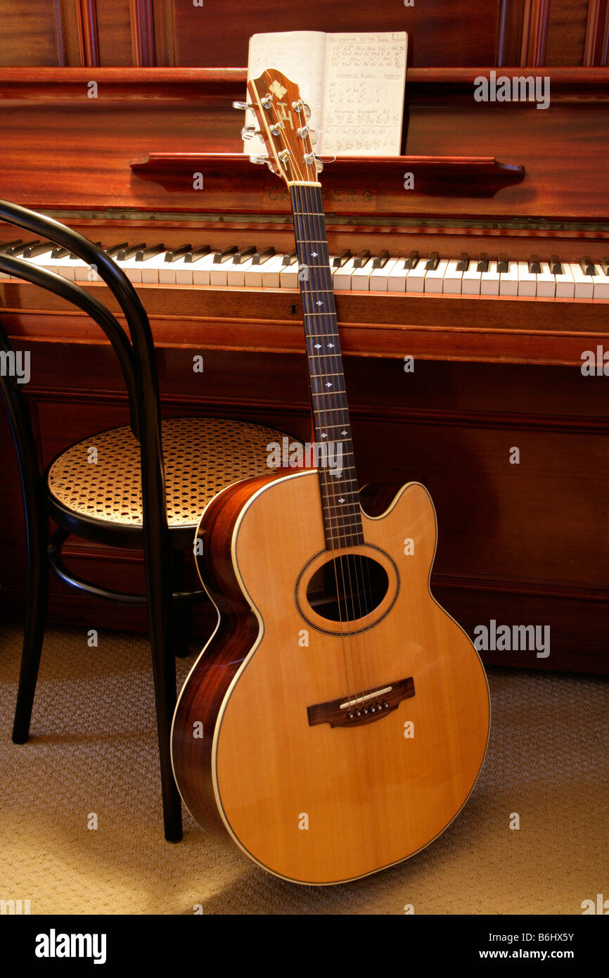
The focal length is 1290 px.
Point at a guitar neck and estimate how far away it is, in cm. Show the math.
Location: (325, 371)
Opposite edges: (304, 184), (345, 544)
Apparent size = sqrt((345 - 304)**2 + (544 - 184)**2) = 362 px
Real size ~ 44.0 cm
Distance = focal length * real size / apparent size = 1290 * 44.0 / 362 = 156.8 cm
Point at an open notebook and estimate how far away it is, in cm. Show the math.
Location: (340, 87)
Opposite edges: (249, 40), (402, 118)
Apparent size = sqrt((402 - 249)**2 + (118 - 40)**2) = 172 px
Real size ~ 23.7 cm
Distance = focal length * real size / apparent size = 1290 * 23.7 / 172 = 177.8 cm
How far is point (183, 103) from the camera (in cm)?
186.4
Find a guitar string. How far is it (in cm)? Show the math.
Location: (311, 338)
Opposite edges: (291, 190), (350, 706)
Apparent size = sqrt((350 - 291)**2 + (706 - 190)**2) = 519 px
Real size ~ 63.0 cm
Distance = focal length * real size / apparent size = 1290 * 63.0 / 519 = 156.6 cm
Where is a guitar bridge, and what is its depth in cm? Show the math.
Location: (362, 705)
Opposite edges: (309, 721), (413, 691)
Apparent size = sqrt((413 - 309)**2 + (721 - 691)**2) = 108 px
Real size ~ 13.2 cm
Distance = focal length * real size / apparent size = 1290 * 13.2 / 108 = 157.7 cm
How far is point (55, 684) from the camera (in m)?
2.021
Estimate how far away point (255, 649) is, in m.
1.503
